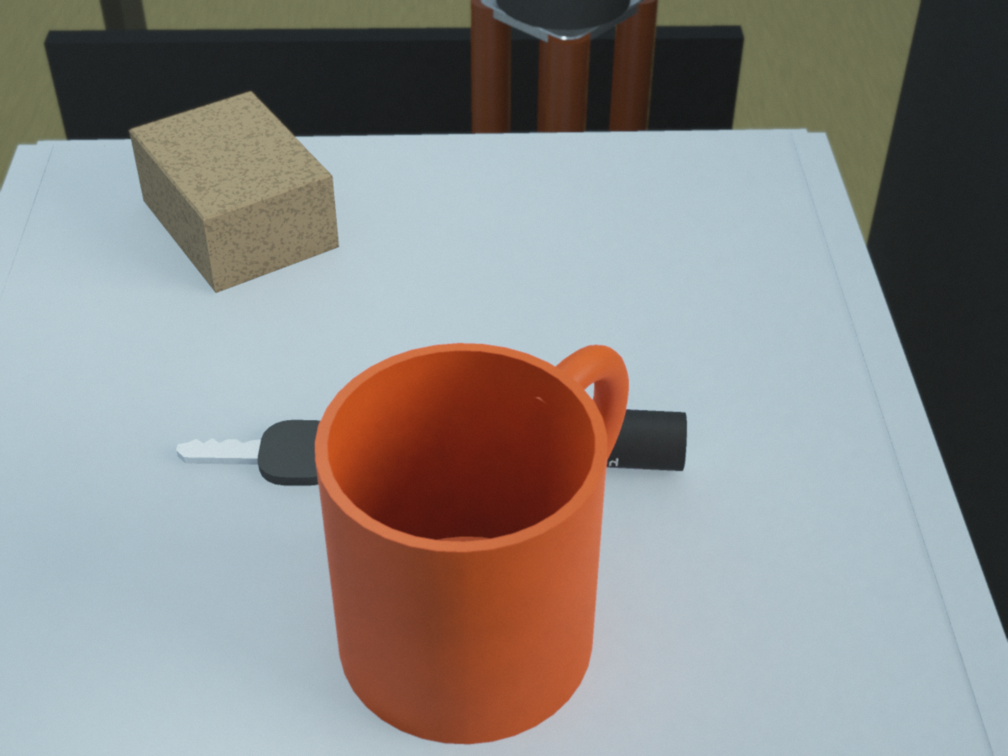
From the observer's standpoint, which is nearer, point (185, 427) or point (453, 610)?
point (453, 610)

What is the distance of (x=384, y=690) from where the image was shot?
0.368 m

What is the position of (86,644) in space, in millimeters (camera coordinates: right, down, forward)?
(-115, 73, 396)

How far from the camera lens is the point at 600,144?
0.577 m

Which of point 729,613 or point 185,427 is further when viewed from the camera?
point 185,427

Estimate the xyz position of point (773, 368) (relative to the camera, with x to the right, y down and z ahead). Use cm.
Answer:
(9.0, -0.3, 48.0)

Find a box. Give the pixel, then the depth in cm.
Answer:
[235, 190], 49.7 cm

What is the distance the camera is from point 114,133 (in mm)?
1168

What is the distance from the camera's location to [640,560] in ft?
1.374

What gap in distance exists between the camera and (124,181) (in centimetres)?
55.7

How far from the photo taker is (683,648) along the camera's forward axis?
0.396 m

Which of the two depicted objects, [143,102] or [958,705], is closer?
[958,705]

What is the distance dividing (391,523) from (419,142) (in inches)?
8.68

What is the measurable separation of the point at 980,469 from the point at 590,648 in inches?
27.11

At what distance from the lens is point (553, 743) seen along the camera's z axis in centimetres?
37.4

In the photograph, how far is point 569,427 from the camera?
369 mm

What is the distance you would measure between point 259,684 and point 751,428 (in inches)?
6.88

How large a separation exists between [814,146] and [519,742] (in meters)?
0.301
